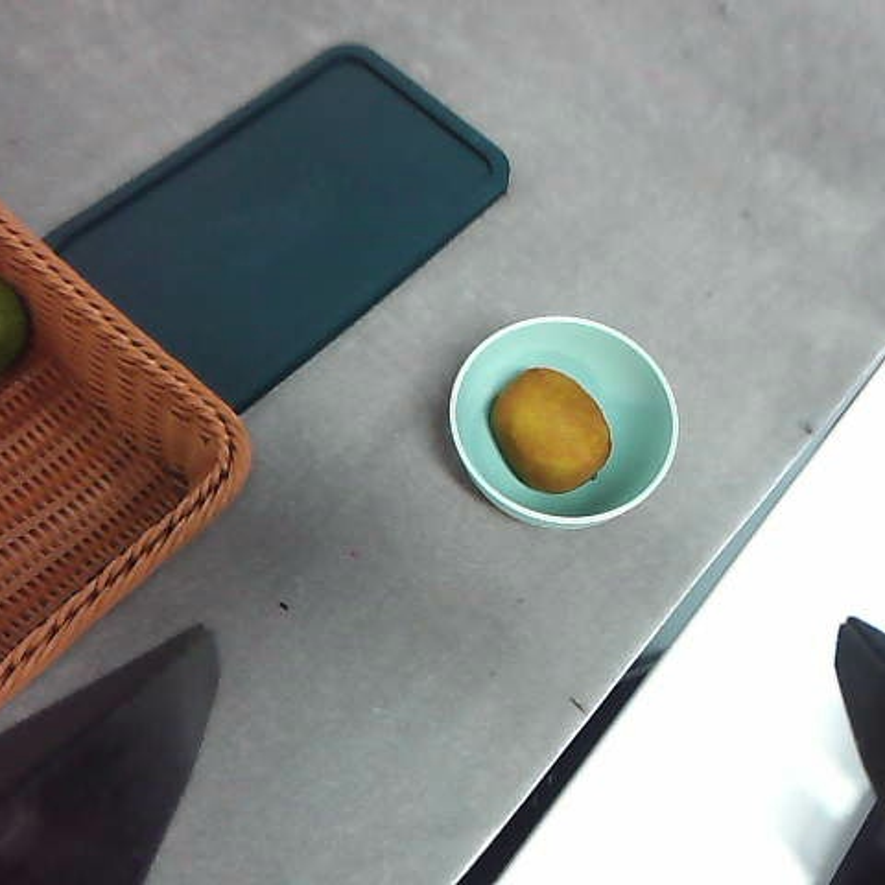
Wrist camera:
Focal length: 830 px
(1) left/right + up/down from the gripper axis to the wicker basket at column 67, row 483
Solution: Left: 23.7 centimeters; down: 9.8 centimeters.
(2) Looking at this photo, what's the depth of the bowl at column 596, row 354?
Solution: 47.2 centimeters.
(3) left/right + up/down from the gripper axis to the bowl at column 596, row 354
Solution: Right: 3.6 centimeters; down: 4.7 centimeters.
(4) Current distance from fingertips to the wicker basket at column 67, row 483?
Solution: 38.6 centimeters.
